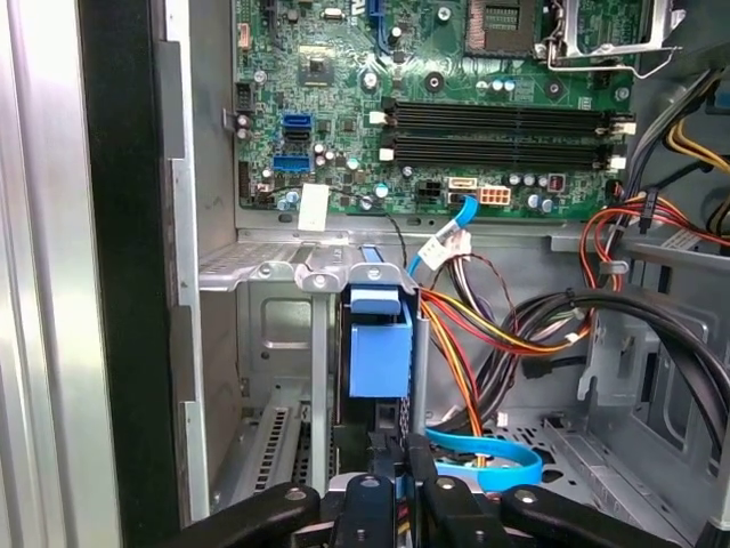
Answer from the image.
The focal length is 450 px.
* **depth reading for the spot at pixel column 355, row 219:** 291 millimetres
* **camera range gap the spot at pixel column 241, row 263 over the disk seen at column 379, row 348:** 30 millimetres
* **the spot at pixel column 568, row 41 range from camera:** 262 millimetres
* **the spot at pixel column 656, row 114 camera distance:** 289 millimetres
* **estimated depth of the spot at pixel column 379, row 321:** 157 millimetres
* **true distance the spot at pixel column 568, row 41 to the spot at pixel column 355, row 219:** 164 millimetres
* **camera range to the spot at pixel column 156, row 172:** 126 millimetres
